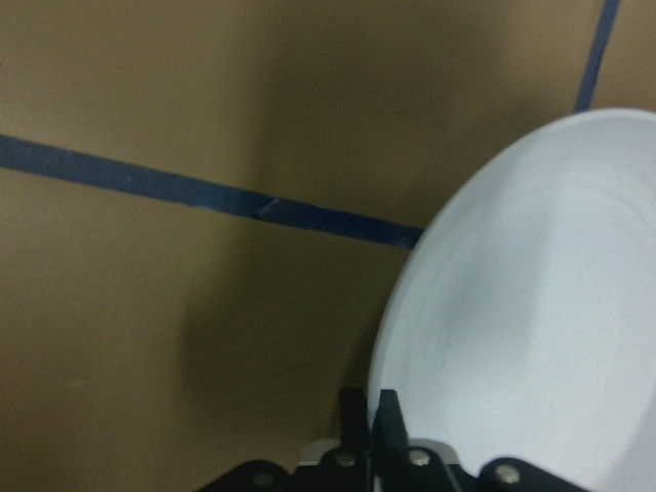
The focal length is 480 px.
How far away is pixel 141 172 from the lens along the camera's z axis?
0.544 ft

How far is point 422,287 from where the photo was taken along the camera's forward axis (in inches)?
7.38

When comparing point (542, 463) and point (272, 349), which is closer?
point (272, 349)

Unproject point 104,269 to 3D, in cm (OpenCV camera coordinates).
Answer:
(-8.0, 0.8, 16.6)

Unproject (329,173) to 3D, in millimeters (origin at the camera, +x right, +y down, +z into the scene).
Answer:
(-3, -28, 191)

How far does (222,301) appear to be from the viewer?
18.2cm

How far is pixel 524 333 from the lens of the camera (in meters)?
0.208

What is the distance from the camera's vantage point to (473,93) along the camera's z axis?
21.0 centimetres

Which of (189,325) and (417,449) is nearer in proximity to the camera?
(417,449)

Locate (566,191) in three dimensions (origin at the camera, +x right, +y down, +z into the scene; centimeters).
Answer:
(9.7, -2.3, 20.2)

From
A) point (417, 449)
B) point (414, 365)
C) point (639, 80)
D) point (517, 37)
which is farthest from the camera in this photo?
point (639, 80)

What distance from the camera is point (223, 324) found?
18.3 cm

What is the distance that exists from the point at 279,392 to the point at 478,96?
153 mm

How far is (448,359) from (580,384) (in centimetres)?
7.5

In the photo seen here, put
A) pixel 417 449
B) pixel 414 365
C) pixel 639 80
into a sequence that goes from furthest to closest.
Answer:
pixel 639 80 > pixel 414 365 > pixel 417 449

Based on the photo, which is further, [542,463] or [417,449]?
[542,463]

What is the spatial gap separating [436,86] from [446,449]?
0.143 m

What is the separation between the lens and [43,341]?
16.3cm

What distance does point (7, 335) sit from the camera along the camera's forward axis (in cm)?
15.8

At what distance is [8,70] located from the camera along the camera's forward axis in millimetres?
149

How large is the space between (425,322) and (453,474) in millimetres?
81

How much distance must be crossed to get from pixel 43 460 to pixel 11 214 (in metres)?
0.087

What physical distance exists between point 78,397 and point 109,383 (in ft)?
0.035
